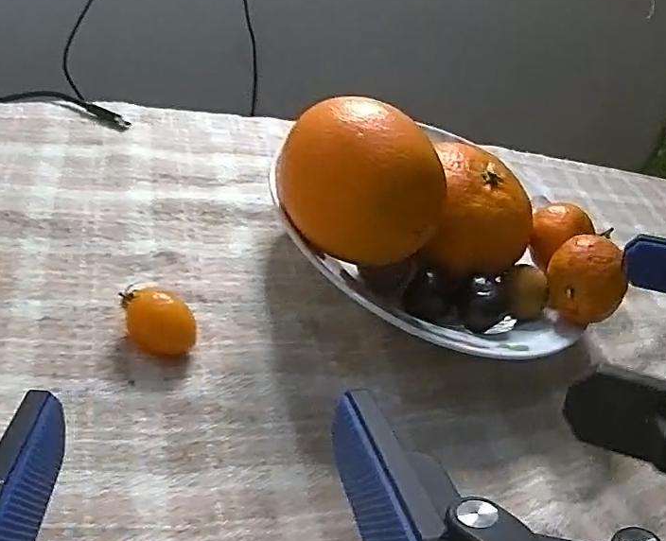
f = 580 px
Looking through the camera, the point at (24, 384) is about seven inches away.
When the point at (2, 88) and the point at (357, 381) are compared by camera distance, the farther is the point at (2, 88).
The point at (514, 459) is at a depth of nine inches.
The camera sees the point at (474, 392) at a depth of ten inches.
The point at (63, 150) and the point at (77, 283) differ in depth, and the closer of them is the point at (77, 283).
